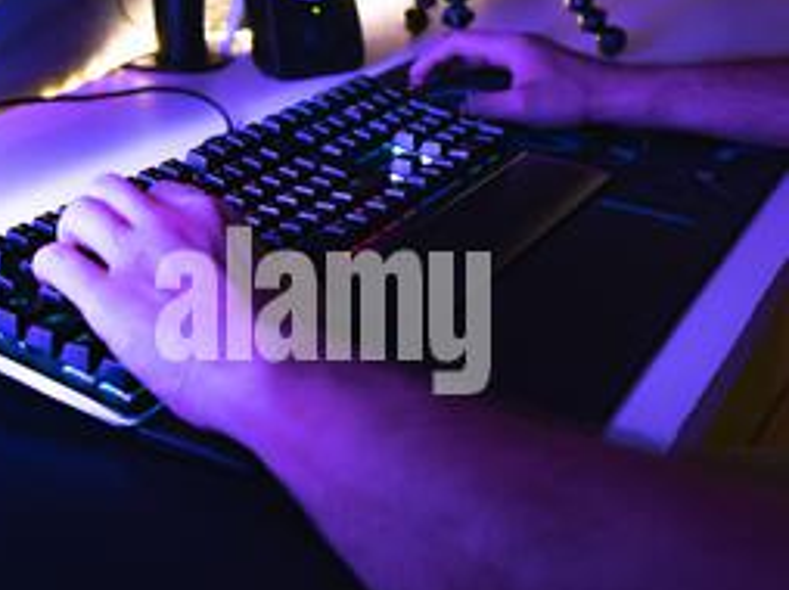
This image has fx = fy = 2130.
Question: Which one is more distant from the lens: the monitor stand @ <181, 13> or the mechanical gaming keyboard @ <265, 190>?
Answer: The monitor stand, it's more distant.

Question: Camera-to-computer mouse @ <467, 82> range (centimeters)?
Answer: 141 cm or so.

